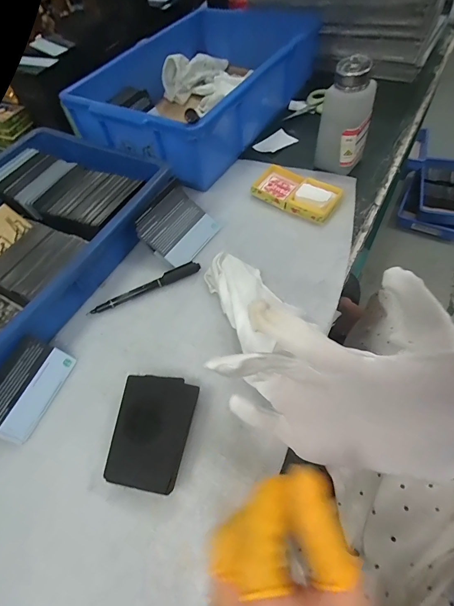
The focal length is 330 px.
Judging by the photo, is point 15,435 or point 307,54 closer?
point 15,435

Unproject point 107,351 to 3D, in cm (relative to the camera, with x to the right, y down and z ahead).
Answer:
(-12.5, 5.1, 33.9)

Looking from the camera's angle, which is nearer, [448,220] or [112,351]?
[112,351]

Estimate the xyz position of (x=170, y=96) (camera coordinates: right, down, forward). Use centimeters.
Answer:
(-10.0, -36.1, 58.0)

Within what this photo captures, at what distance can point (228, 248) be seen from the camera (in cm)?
40.0

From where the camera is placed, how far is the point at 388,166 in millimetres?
465

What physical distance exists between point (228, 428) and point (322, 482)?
0.487 ft

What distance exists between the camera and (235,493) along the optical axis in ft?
0.865

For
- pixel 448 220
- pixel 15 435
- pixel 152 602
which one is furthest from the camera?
pixel 448 220

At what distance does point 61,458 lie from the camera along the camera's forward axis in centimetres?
28.3

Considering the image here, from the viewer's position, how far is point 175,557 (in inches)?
9.59

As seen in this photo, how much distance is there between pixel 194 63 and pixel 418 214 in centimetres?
110.4

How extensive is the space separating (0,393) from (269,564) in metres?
0.278

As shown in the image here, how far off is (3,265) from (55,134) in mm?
227

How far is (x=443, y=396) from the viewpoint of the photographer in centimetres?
19.1

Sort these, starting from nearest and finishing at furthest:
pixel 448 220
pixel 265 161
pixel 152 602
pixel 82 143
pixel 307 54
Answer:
pixel 152 602 < pixel 82 143 < pixel 265 161 < pixel 307 54 < pixel 448 220

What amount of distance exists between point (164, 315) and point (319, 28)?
545mm

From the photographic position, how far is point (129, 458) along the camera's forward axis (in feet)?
0.861

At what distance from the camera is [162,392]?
0.298 metres

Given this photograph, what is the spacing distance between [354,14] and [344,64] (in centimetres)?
23.8

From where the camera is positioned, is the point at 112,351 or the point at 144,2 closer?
the point at 112,351

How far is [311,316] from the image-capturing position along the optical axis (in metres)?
0.346

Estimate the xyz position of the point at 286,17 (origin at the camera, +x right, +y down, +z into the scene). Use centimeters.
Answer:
(9.6, -46.4, 54.5)
